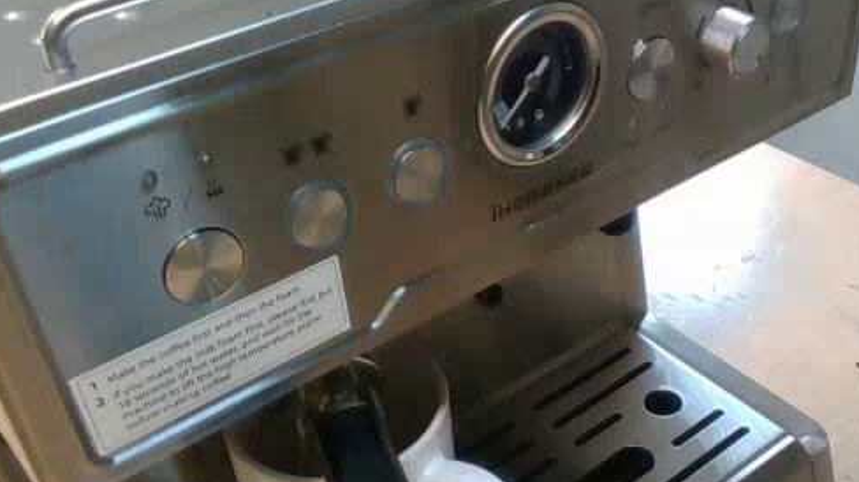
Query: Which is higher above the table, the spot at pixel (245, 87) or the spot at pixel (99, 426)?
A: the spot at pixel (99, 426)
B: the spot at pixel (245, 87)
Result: B: the spot at pixel (245, 87)
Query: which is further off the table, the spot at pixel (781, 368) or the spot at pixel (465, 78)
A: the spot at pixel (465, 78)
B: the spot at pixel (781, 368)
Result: A: the spot at pixel (465, 78)
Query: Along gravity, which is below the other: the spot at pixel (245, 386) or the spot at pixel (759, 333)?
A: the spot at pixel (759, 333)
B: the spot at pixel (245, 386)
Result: A: the spot at pixel (759, 333)
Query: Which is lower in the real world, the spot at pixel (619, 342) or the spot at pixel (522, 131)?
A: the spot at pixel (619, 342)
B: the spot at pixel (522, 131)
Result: A: the spot at pixel (619, 342)
